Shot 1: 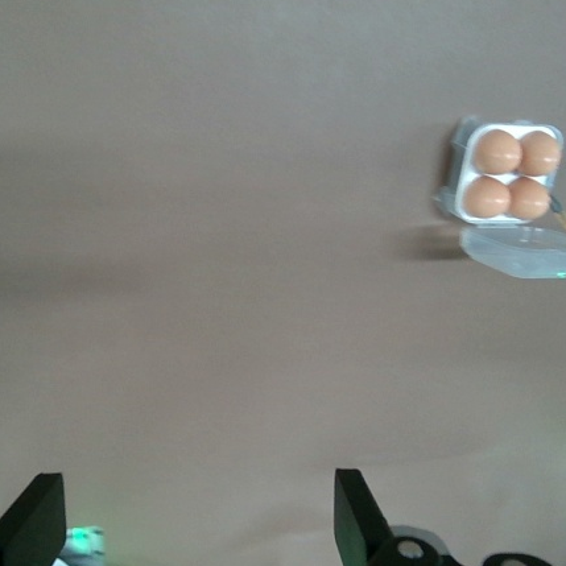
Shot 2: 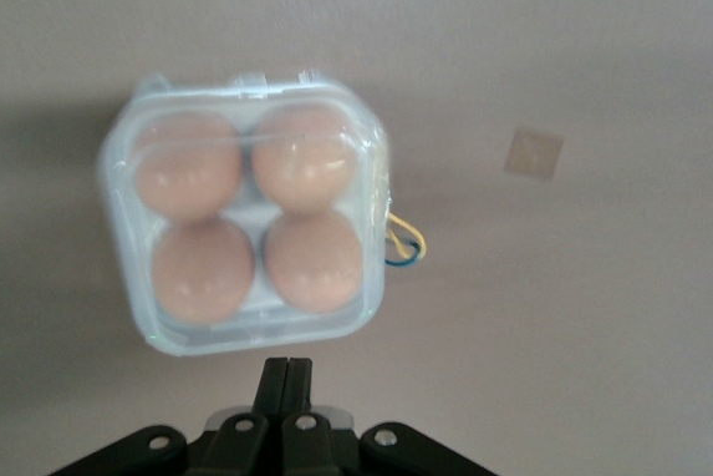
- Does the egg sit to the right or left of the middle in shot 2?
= left
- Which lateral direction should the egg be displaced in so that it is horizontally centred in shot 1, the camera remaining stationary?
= left
